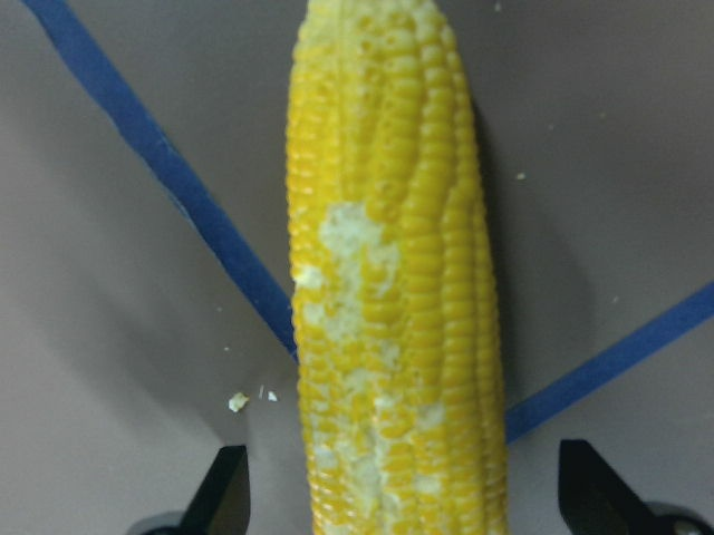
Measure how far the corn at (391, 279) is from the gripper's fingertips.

I estimate 7.8 centimetres.

